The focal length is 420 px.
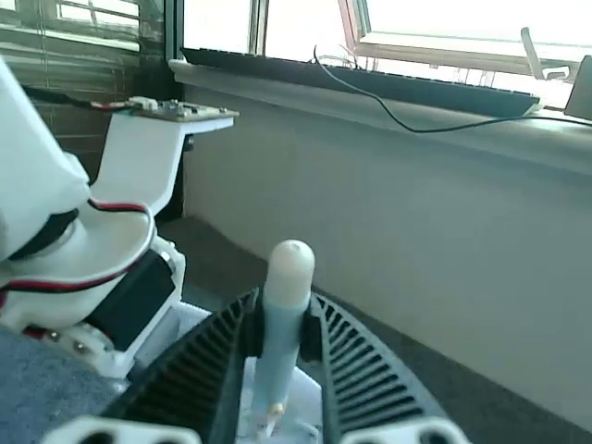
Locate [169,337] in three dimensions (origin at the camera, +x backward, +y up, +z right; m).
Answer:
(-0.168, -0.046, -0.055)

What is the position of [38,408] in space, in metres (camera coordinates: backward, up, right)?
(-0.352, -0.157, -0.228)

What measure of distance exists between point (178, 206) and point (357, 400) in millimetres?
706

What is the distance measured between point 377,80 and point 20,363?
1.451 feet

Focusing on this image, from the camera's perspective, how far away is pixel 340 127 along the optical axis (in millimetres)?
490

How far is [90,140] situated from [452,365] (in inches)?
22.85

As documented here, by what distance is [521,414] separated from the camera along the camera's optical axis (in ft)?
1.309

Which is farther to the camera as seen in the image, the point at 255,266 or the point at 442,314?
the point at 255,266

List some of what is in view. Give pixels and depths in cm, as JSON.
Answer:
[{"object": "pen", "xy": [279, 296], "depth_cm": 11.6}]

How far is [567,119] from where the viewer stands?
33.8 centimetres

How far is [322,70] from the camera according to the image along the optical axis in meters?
0.461

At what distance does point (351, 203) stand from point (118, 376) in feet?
1.259

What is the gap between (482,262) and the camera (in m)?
0.416

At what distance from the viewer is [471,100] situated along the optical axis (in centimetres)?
37.0

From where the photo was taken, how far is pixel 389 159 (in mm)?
458

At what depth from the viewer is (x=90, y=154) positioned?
0.629 meters

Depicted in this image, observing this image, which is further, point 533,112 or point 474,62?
point 474,62

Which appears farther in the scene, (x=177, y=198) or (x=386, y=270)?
(x=177, y=198)
